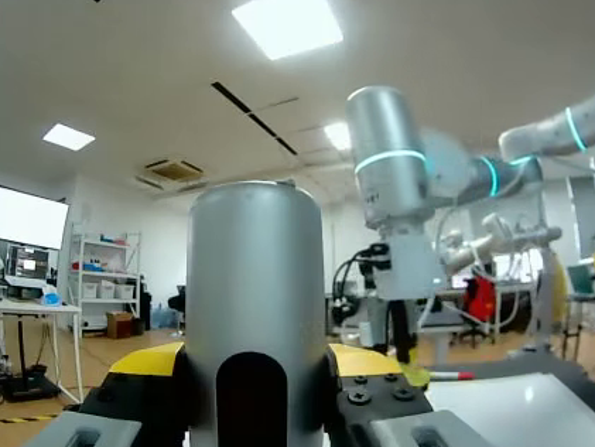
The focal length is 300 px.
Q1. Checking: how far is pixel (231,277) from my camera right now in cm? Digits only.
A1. 8

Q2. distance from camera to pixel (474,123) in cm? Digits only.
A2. 293

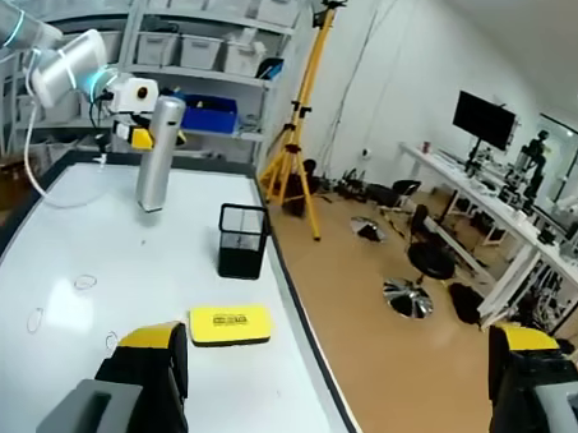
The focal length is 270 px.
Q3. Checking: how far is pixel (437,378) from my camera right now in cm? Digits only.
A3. 107

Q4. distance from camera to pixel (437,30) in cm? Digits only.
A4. 223

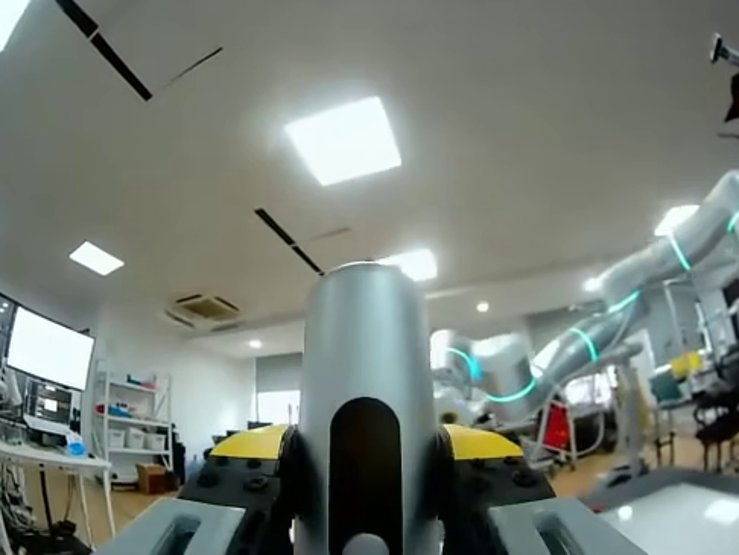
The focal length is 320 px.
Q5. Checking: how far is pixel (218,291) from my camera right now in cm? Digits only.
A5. 355

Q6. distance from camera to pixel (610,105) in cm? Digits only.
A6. 155

